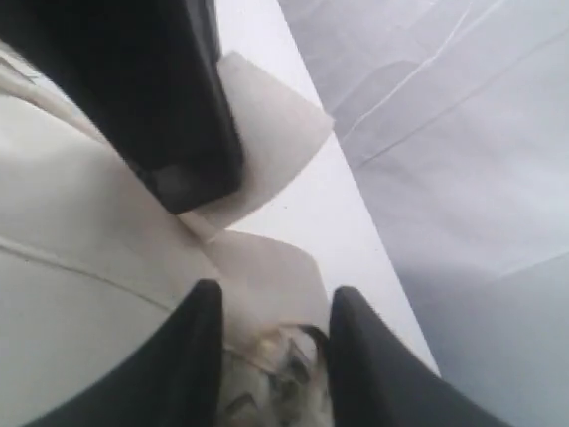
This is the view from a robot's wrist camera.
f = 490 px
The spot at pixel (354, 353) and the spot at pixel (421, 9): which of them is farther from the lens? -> spot at pixel (421, 9)
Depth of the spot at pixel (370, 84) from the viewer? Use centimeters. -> 53.9
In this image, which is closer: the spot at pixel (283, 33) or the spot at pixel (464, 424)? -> spot at pixel (464, 424)
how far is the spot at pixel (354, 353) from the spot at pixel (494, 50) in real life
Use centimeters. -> 41.0
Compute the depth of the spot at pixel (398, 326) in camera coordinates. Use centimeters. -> 44.1
